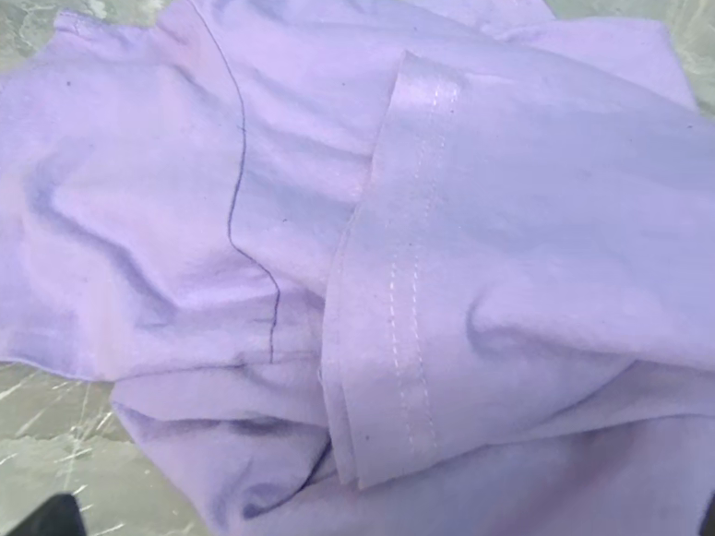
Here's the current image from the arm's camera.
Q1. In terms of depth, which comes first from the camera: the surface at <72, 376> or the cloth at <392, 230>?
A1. The cloth at <392, 230>.

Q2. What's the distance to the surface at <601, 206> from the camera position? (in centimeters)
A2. 18.4 centimeters.

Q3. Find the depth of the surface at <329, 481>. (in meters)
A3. 0.204 meters.

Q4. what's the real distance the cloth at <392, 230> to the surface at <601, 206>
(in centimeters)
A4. 6.4 centimeters.

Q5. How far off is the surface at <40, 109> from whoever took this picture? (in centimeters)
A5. 28.1 centimeters.

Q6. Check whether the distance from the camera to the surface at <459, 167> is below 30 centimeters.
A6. Yes.

